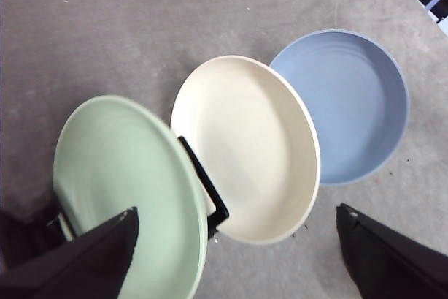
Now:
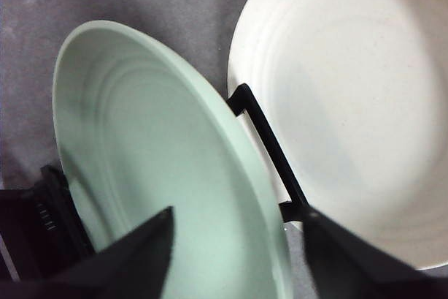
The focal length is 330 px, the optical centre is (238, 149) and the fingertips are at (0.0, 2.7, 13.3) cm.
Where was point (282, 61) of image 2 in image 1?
[205, 122]
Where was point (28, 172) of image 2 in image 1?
[24, 207]
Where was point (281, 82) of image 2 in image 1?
[205, 135]
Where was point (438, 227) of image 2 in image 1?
[299, 207]
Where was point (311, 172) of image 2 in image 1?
[230, 193]
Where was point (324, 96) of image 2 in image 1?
[230, 140]
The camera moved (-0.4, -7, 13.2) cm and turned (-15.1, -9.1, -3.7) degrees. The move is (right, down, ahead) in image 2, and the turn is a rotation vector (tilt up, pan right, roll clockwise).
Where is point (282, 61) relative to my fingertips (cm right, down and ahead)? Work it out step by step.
Same point in image 1: (205, 122)
Lens distortion: small
Corrected for the turn = (205, 122) rotated by (15.1, 9.1, 3.7) degrees = (262, 30)
Shift in y = 30 − 61 = -31 px
Pixels from centre = 30 − 149 = -119 px
Depth = (focal length × move down − pixels from centre × move ahead) ÷ shift = (330 × (-7) − (-119) × 13.2) ÷ (-31) = (-2310 − (-1570.8)) ÷ (-31) = -739.2 ÷ (-31) = 23.8 cm
Right of the camera = (x − centre x) × depth ÷ focal length = (282 − 238) × 23.8 ÷ 330 = 3.2 cm
Down from the camera = (y − centre y) × depth ÷ focal length = (61 − 149) × 23.8 ÷ 330 = -6.3 cm
From the fingertips = (right, down, depth) − fingertips = (3.2, -6.3, 23.8) − (0.0, 2.7, 13.3) = (3.2, -9.0, 10.5) cm
Between the fingers? no
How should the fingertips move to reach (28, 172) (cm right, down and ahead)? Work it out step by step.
Same point in image 1: (24, 207)
Lens distortion: small
Corrected for the turn = (24, 207) rotated by (15.1, 9.1, 3.7) degrees = (93, 107)
Shift in x = 93 − 28 = 65 px
Pixels from centre = 93 − 238 = -145 px
Depth = (focal length × move right − pixels from centre × move ahead) ÷ shift = (330 × (-0.4) − (-145) × 13.2) ÷ 65 = (-132 − (-1914)) ÷ 65 = 1782 ÷ 65 = 27.4 cm
Right of the camera ≈ -17.2 cm
Down from the camera ≈ 1.9 cm
From the fingertips = (right, down, depth) − fingertips = (-17.2, 1.9, 27.4) − (0.0, 2.7, 13.3) = (-17.2, -0.8, 14.1) cm
Between the fingers? no
